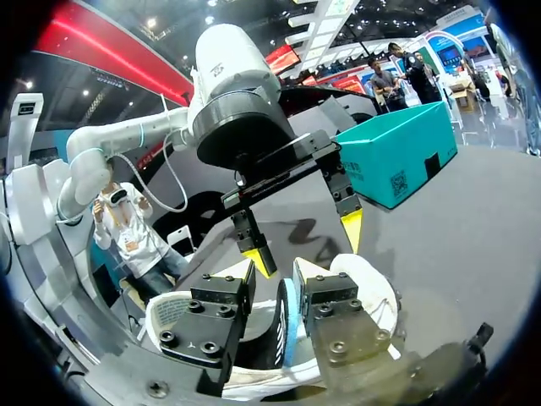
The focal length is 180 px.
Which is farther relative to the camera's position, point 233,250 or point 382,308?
point 233,250

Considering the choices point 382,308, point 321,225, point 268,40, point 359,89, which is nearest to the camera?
point 382,308

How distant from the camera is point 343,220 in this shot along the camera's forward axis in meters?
0.140

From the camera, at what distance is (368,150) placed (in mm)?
286

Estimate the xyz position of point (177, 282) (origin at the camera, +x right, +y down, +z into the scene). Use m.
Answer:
(-0.313, 0.286, 0.471)

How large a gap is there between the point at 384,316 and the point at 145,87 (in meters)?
6.103

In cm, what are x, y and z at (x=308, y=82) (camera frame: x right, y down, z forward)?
(119.5, -389.1, 526.2)

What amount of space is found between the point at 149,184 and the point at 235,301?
308.7 centimetres

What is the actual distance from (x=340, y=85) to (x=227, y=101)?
6.907 m

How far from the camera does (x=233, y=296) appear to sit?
70mm

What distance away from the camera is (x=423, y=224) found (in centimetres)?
21.0

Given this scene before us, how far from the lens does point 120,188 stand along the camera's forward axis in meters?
1.017

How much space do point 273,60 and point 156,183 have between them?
16.903 ft

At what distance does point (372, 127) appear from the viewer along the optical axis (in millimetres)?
604

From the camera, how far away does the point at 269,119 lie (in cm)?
12.1

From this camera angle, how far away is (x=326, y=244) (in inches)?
12.83

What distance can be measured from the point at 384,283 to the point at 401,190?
26.9 cm

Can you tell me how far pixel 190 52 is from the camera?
3.519m

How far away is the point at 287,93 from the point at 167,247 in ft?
7.998

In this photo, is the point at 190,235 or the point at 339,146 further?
the point at 190,235

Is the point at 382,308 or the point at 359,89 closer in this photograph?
the point at 382,308

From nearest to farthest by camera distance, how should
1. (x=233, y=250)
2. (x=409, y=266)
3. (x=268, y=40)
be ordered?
(x=409, y=266) → (x=233, y=250) → (x=268, y=40)

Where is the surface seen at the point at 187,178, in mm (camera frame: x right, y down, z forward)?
(-1340, -260, 2525)
